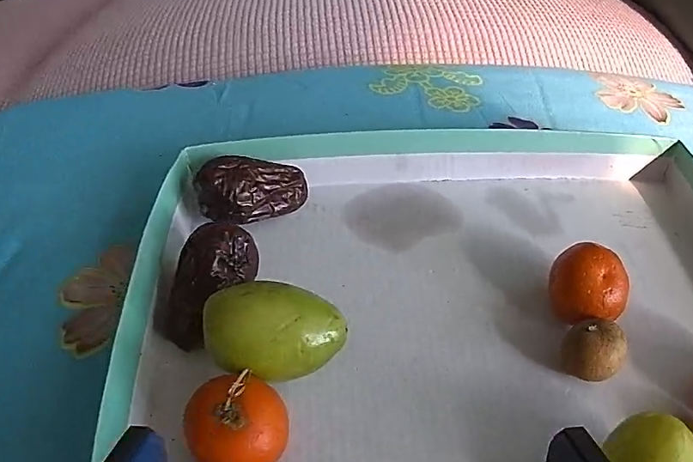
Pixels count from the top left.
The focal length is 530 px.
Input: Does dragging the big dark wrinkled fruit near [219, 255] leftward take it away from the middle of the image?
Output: yes
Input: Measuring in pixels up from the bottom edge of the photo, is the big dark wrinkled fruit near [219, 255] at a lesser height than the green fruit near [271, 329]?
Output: no
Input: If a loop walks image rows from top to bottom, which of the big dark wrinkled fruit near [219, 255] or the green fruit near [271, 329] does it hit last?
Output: the green fruit
